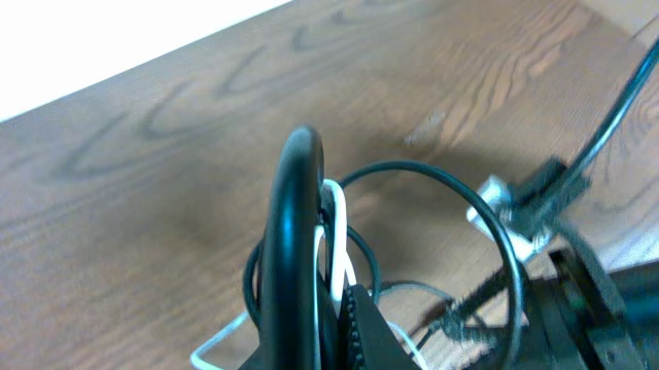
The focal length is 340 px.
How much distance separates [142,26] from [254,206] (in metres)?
0.265

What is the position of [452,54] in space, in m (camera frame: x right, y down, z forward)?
(0.193, -0.209, 0.533)

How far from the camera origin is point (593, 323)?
0.489ft

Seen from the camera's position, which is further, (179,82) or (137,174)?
(179,82)

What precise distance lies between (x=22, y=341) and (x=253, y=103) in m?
0.330

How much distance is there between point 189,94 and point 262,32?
0.494 feet

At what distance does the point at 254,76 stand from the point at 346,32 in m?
0.170

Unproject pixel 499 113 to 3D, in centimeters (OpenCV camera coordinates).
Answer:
(24.8, -10.6, 49.2)

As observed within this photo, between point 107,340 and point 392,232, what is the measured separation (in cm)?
29.8

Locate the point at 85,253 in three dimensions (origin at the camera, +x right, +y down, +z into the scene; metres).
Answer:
(-0.243, 0.067, 0.327)

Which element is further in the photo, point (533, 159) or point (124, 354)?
point (533, 159)

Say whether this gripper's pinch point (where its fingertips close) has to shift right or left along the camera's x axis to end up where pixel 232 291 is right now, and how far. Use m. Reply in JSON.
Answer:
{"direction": "left", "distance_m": 0.098}

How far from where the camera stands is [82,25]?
363mm

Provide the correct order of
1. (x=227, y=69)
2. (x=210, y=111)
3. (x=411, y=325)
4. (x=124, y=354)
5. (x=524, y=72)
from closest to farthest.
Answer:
(x=124, y=354) → (x=411, y=325) → (x=210, y=111) → (x=227, y=69) → (x=524, y=72)

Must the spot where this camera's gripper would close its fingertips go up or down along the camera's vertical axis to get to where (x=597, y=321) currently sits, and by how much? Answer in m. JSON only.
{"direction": "down", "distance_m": 0.027}

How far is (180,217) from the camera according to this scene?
356 mm

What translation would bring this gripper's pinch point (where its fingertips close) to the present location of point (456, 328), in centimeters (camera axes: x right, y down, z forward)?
(9.3, 7.2, 14.9)

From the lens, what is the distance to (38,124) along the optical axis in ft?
1.242

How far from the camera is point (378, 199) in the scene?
0.400 m

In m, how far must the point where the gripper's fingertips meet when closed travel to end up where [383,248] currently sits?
0.288

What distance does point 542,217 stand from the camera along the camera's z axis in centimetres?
16.3

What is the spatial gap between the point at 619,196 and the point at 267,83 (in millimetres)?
508

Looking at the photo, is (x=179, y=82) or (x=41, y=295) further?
(x=179, y=82)

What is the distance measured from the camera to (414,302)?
0.353m

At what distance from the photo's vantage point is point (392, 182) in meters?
0.414

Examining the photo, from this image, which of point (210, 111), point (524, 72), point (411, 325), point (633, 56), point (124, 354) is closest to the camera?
point (124, 354)

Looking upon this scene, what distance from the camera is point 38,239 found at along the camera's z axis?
0.325 meters
